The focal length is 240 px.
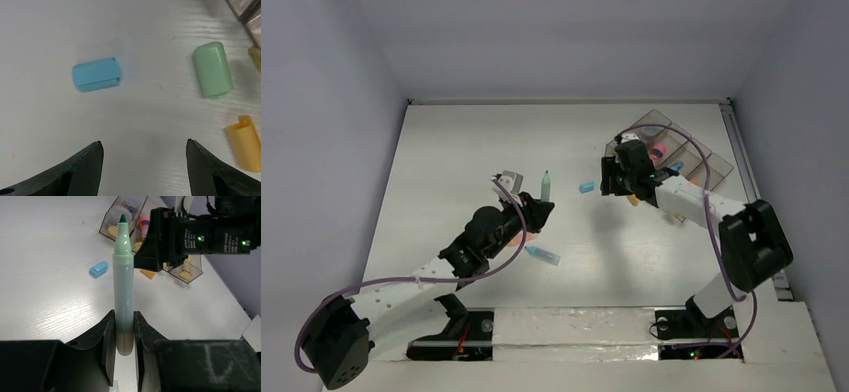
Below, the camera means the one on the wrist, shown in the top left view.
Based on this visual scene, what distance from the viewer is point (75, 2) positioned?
0.716 ft

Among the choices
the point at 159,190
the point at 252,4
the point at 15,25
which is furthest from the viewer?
the point at 15,25

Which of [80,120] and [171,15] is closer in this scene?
[171,15]

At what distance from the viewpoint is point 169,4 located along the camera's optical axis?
19.9cm

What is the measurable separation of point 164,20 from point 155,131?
3.74 inches

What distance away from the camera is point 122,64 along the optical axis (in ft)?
0.697

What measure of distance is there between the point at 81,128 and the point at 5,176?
0.102 metres

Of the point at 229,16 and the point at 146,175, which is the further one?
the point at 146,175

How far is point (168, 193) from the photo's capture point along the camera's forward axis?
8.32 inches

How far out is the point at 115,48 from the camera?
0.213m

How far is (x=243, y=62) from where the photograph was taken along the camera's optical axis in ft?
0.614

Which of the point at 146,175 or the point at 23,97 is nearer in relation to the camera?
the point at 146,175

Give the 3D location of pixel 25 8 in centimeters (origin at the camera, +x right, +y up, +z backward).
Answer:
(-9.5, 8.0, -23.0)

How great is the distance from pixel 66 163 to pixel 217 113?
5.36 inches

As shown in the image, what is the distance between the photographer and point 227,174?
3.38 inches

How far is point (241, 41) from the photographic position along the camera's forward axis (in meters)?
0.187

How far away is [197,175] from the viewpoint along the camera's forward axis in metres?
0.109

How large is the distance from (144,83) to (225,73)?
68mm

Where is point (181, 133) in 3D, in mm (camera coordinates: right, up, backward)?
(44, -31, -204)

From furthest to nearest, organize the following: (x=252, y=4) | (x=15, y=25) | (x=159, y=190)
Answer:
(x=15, y=25)
(x=159, y=190)
(x=252, y=4)

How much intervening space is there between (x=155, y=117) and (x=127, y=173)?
0.060 m

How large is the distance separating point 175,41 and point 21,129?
0.170m

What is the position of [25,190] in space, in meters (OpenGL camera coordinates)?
(-0.033, -0.029, -0.075)
